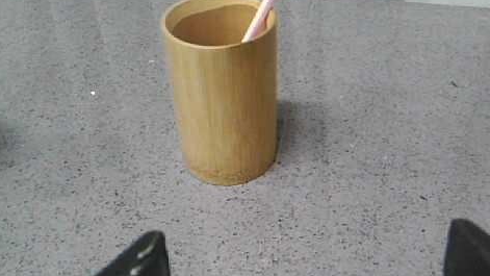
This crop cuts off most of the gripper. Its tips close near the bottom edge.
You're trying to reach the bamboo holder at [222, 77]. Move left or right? Pretty sure it's left.
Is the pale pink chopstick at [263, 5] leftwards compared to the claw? yep
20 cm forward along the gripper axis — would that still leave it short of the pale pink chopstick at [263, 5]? yep
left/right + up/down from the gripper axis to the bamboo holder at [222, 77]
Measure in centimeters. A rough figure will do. Move the gripper 6 cm left and 2 cm down.
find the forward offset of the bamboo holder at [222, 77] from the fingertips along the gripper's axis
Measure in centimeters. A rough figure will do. I'd say 23 cm.
